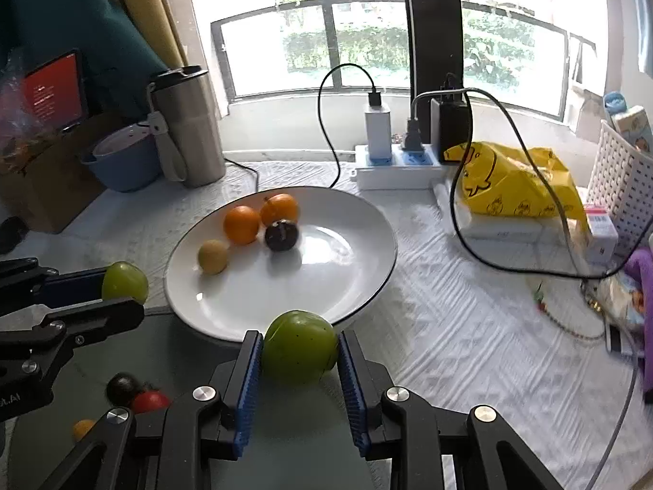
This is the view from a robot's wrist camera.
To place the green fruit near 301,342 at the white cloth near 458,331, which direction across the image would it travel, left or right? Right
Is the small yellow fruit near 213,253 positioned on the right or on the left of the white cloth near 458,331, as seen in the image? Left
Assuming the green fruit near 301,342 stays put, should the small yellow fruit near 213,253 be carried down or up in the picture to reach it? Down
